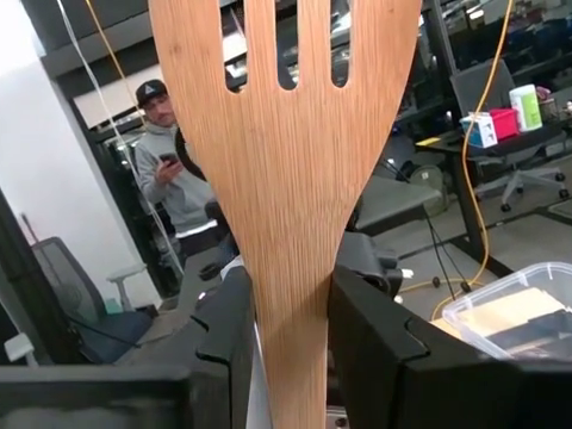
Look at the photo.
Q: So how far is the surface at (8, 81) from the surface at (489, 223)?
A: Roughly 4.04 m.
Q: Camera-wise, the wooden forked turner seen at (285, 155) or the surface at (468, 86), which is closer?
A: The wooden forked turner seen at (285, 155).
